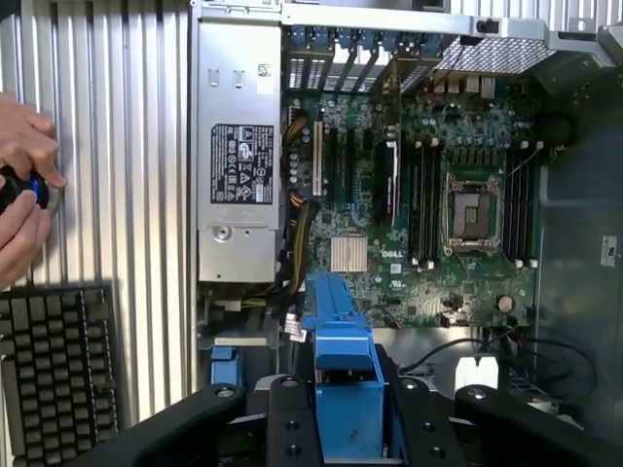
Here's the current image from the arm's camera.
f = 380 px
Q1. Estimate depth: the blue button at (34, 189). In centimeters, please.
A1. About 42.5 cm

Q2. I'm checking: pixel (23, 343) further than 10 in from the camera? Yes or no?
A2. Yes

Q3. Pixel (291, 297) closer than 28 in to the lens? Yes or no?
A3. Yes

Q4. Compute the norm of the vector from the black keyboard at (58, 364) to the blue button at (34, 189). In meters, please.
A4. About 0.205 m

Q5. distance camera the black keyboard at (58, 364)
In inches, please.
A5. About 17.5 in

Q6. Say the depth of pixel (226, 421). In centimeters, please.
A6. About 9.6 cm

